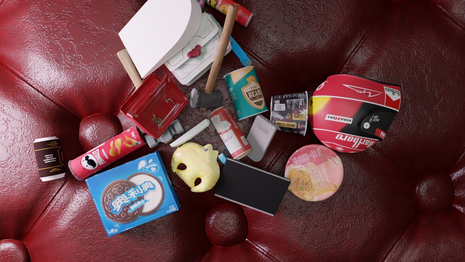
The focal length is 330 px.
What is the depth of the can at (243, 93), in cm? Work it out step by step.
Opposite edges: (237, 69), (253, 115)
Real span parallel to the image plane ≈ 15.2 cm
Apparent span = √((253 - 237)² + (115 - 69)²) = 49 px
Depth = focal length × real span / apparent span = 330 × 15.2 / 49 = 102.4 cm
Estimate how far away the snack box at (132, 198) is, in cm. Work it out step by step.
Opposite edges: (96, 207), (169, 178)
Real span parallel to the image plane ≈ 25.0 cm
Apparent span = √((169 - 96)² + (207 - 178)²) = 79 px
Depth = focal length × real span / apparent span = 330 × 25.0 / 79 = 104.4 cm
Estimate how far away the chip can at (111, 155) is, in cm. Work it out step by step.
Opposite edges: (71, 172), (140, 135)
Real span parallel to the image plane ≈ 24.4 cm
Apparent span = √((140 - 71)² + (172 - 135)²) = 78 px
Depth = focal length × real span / apparent span = 330 × 24.4 / 78 = 103.2 cm
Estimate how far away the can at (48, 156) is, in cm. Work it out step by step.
Opposite edges: (45, 137), (53, 179)
Real span parallel to the image plane ≈ 13.3 cm
Apparent span = √((53 - 45)² + (179 - 137)²) = 43 px
Depth = focal length × real span / apparent span = 330 × 13.3 / 43 = 102.1 cm
